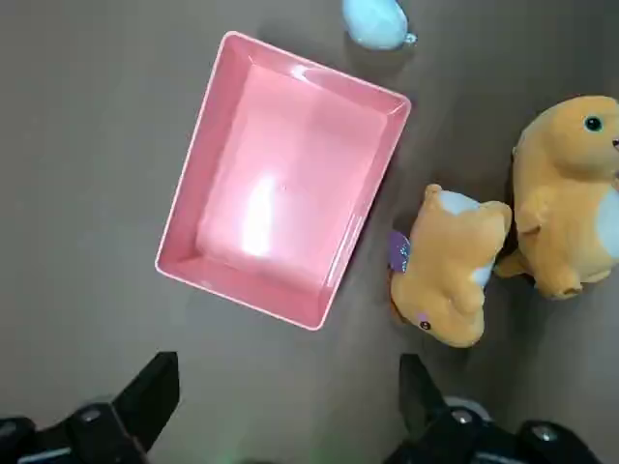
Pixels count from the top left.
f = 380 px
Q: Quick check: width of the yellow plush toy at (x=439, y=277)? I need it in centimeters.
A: 12.9 cm
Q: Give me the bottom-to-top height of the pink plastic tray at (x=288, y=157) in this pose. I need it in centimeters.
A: 8.8 cm
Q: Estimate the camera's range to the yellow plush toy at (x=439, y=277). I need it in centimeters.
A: 47.6 cm
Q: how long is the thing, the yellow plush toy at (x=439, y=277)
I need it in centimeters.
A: 19.0 cm
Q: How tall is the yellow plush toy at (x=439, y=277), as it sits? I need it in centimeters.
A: 13.6 cm
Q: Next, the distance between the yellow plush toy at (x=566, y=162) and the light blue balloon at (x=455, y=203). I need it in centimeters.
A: 13.5 cm
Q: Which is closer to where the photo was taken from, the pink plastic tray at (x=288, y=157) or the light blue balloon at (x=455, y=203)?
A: the light blue balloon
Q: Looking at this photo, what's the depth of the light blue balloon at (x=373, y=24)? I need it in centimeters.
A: 47.0 cm
